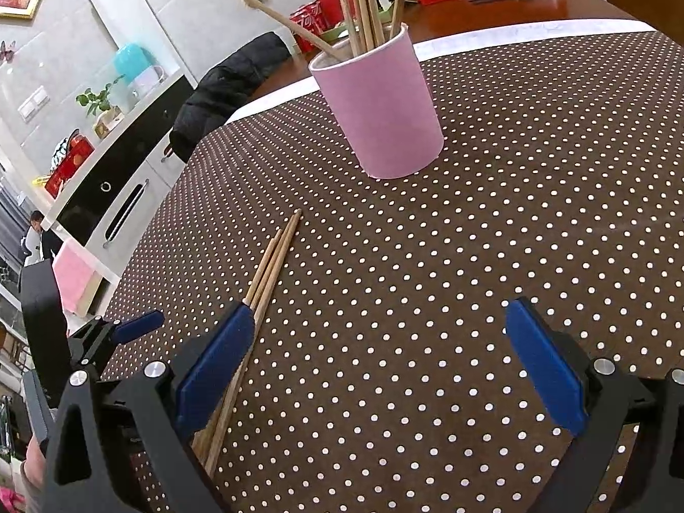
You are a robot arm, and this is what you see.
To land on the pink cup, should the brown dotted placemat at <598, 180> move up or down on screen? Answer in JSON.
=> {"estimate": "up"}
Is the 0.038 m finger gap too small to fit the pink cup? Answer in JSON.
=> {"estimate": true}
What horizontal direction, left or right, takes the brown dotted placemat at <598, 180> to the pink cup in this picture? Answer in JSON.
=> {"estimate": "left"}
